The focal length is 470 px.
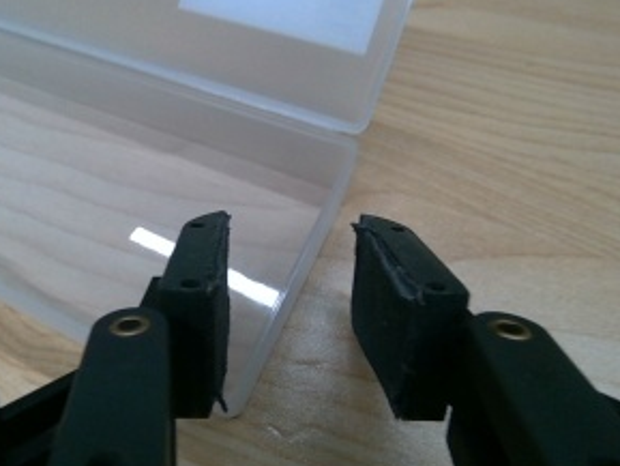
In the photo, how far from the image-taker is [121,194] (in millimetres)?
130

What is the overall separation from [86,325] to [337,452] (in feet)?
0.22

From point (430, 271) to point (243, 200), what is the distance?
0.221ft

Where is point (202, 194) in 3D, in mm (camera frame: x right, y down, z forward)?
(-31, -11, 132)

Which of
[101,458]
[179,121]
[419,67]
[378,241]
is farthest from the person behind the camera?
[419,67]

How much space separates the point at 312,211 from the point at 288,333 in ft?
0.12

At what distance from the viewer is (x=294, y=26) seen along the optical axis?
0.406 ft

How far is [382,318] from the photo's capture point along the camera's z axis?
8.4 centimetres

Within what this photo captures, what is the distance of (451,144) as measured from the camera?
14.8 cm

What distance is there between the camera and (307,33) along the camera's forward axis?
4.88 inches

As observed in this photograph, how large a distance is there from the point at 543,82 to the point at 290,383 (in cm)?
13.1

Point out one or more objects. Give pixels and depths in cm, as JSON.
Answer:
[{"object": "box", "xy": [69, 183], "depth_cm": 13.1}]

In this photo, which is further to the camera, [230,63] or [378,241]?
[230,63]

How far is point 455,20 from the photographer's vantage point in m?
0.18

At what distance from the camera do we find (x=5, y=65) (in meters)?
0.15

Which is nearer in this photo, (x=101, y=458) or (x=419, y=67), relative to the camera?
(x=101, y=458)

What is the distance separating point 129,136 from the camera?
14.2 centimetres

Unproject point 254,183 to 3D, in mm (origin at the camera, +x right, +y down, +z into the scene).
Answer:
(-17, -14, 135)
